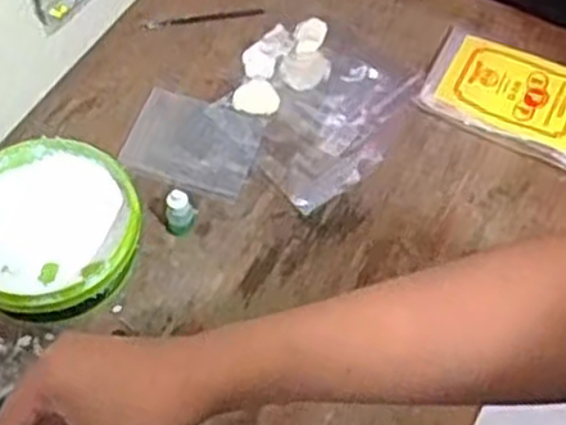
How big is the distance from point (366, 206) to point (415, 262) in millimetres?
67

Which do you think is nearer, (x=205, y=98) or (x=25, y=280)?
(x=25, y=280)

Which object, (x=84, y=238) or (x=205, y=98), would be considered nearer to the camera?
(x=84, y=238)

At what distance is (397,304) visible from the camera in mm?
467

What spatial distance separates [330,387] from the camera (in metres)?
0.476

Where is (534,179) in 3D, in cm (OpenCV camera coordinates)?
(23.0, -3.2, 85.7)

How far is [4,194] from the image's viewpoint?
0.792 m

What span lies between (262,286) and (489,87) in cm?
29.8

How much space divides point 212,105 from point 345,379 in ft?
1.538

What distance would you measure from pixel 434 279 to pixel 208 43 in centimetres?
53.0

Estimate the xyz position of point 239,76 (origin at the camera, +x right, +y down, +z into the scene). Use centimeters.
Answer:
(-4.4, -13.6, 90.5)

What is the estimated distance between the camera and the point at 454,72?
0.896 meters

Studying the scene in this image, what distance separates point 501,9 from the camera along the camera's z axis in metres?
0.964

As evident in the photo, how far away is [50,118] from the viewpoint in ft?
2.858

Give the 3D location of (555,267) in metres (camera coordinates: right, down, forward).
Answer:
(0.127, 0.025, 0.439)

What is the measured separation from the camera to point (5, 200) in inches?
31.21

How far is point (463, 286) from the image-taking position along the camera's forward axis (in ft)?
1.507

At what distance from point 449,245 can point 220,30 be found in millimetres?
323

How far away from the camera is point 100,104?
88.6 cm

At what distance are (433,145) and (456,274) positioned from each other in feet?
1.407
